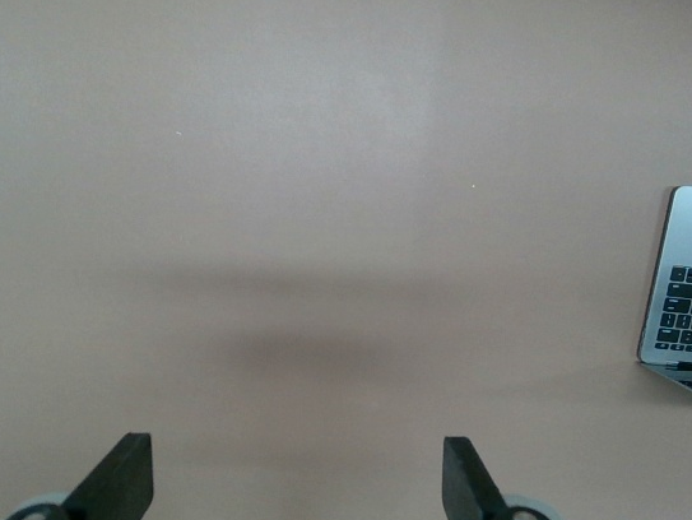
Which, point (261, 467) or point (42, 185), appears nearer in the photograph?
point (42, 185)

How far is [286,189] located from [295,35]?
0.162 metres

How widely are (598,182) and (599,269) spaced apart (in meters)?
0.100

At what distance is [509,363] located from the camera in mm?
591

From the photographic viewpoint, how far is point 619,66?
54.2 centimetres

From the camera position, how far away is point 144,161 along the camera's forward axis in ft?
1.741

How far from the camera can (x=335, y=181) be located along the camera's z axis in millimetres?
545

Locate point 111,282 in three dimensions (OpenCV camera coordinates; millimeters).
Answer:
(-266, 25, 550)

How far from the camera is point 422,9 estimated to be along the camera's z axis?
0.521 m

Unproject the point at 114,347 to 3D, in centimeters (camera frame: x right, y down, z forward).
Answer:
(-26.9, 10.1, 56.2)

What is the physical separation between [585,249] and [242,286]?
0.395 m

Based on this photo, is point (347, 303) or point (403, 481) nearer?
point (347, 303)

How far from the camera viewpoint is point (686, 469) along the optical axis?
2.056 feet

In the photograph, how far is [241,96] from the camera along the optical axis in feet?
1.723

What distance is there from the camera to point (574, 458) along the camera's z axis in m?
0.616

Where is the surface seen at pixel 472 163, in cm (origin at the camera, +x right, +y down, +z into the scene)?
(13.9, -10.6, 55.0)

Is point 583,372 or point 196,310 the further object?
point 583,372

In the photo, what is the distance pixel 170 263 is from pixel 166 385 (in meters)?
0.147

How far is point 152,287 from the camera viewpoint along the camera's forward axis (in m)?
0.554

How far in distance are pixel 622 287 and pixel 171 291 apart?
0.522 meters

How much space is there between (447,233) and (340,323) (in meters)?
0.159
